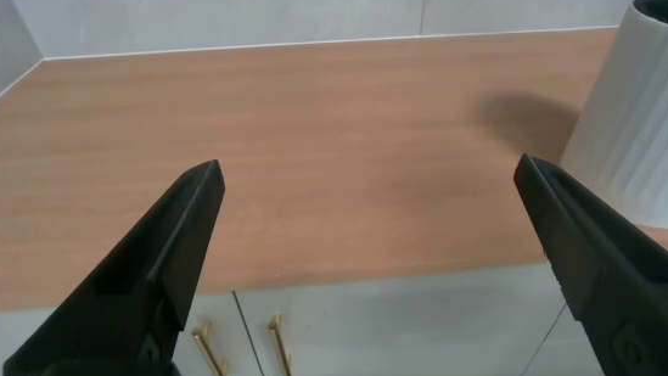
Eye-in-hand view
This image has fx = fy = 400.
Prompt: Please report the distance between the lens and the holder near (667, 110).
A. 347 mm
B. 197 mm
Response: A

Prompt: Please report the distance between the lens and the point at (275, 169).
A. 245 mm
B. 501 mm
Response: B

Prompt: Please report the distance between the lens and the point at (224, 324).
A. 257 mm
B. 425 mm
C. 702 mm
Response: B

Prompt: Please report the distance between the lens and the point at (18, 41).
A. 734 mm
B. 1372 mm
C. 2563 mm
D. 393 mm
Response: A

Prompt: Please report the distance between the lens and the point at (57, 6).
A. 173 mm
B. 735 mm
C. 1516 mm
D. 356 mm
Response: B

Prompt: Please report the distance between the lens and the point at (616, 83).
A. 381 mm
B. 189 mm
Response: A

